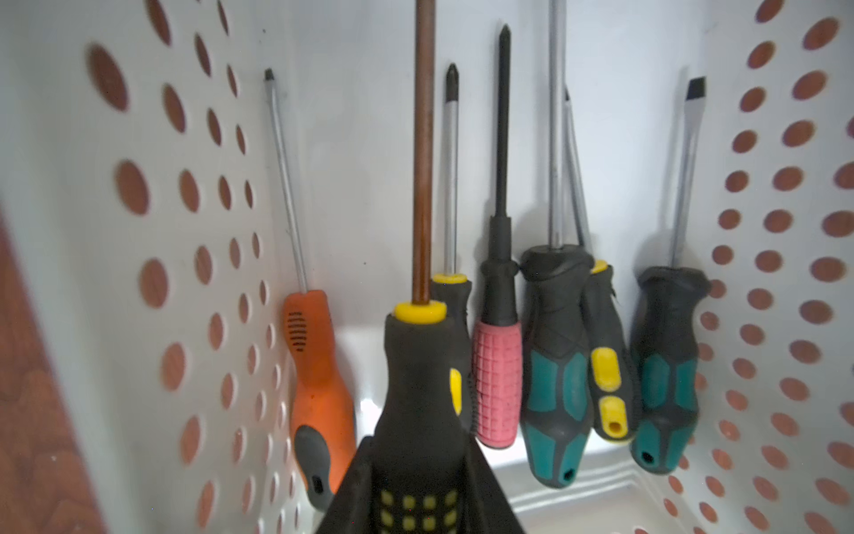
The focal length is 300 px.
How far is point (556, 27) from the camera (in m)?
0.119
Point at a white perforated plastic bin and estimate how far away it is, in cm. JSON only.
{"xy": [140, 192], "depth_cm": 4.9}
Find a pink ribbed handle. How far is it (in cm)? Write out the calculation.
Position in the image: (496, 343)
Edge pixels: (496, 326), (499, 448)
Span in the image = √((499 - 496)² + (448 - 326)²) = 122 px
Physical span ≈ 5.3 cm
Distance = focal length · physical span / span in the image = 300 · 5.3 / 122 = 13.0 cm
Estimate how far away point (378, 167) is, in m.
0.121
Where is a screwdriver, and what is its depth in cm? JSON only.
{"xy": [674, 286], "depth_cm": 13.4}
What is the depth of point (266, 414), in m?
0.096
